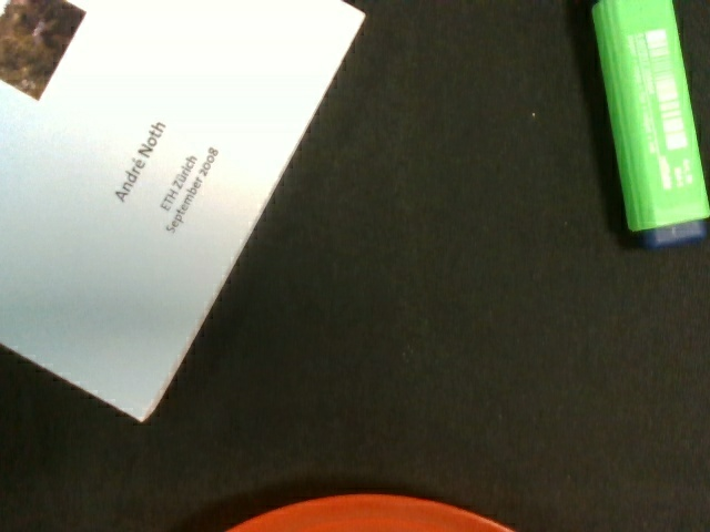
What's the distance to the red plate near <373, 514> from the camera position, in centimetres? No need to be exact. 22
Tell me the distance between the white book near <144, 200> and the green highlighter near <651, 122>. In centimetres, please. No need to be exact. 16
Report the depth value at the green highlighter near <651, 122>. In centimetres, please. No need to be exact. 21
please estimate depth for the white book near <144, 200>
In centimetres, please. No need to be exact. 22
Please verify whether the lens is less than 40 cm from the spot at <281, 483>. Yes
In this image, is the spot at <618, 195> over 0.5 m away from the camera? No
